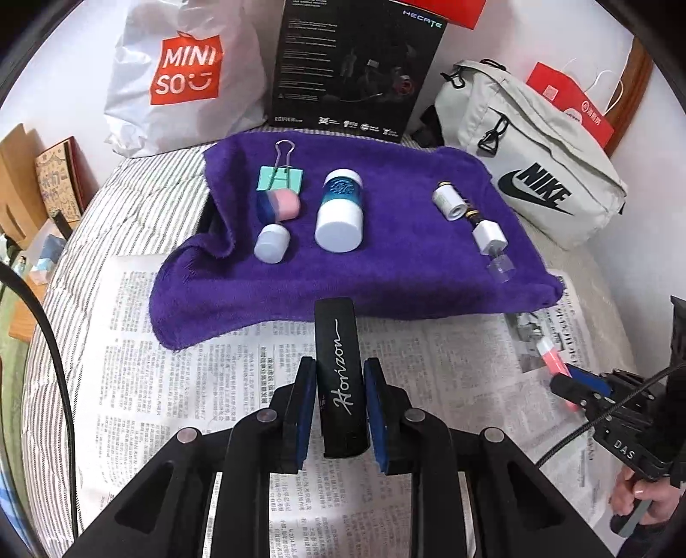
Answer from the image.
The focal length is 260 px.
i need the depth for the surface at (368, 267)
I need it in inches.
Its depth is about 8.4 inches.

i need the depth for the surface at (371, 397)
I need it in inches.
Its depth is about 3.9 inches.

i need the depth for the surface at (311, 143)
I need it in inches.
Its depth is about 10.2 inches.

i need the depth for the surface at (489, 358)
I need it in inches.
Its depth is about 7.7 inches.

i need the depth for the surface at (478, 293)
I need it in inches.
Its depth is about 7.2 inches.

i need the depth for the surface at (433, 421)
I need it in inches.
Its depth is about 2.9 inches.

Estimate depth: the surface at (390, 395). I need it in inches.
Close to 3.5 inches.

